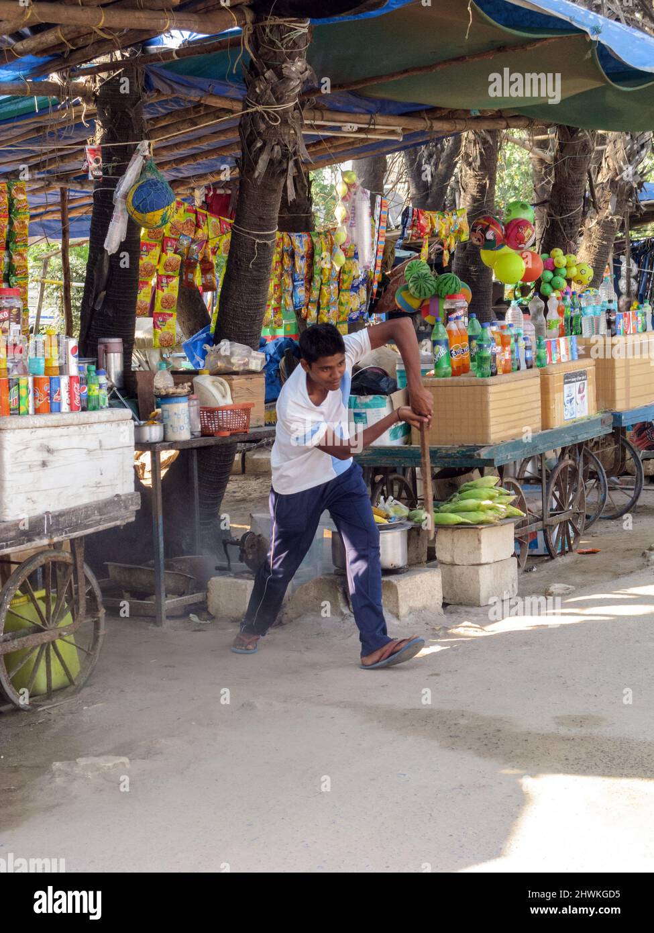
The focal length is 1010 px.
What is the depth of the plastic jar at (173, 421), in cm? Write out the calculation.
Edges: (173, 396), (176, 441)
True size ≈ 26.2 cm
Size in pixels = √((176 − 173)² + (441 − 396)²) = 45 px
Depth = focal length × true size ÷ size in pixels = 1010 × 26.2 ÷ 45 = 588.0 cm
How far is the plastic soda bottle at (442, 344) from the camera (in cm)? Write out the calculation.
Edges: (438, 317), (443, 377)
True size ≈ 38.6 cm
Size in pixels = √((443 − 438)² + (377 − 317)²) = 60 px
Depth = focal length × true size ÷ size in pixels = 1010 × 38.6 ÷ 60 = 649.8 cm
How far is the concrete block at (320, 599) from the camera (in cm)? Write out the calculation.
Edges: (281, 610), (349, 603)
True size ≈ 40.0 cm
Size in pixels = √((349 − 281)² + (610 − 603)²) = 68 px
Depth = focal length × true size ÷ size in pixels = 1010 × 40.0 ÷ 68 = 594.1 cm
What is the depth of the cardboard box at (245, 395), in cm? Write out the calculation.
Edges: (251, 374), (251, 428)
True size ≈ 34.4 cm
Size in pixels = 428 − 374 = 54 px
Depth = focal length × true size ÷ size in pixels = 1010 × 34.4 ÷ 54 = 643.4 cm
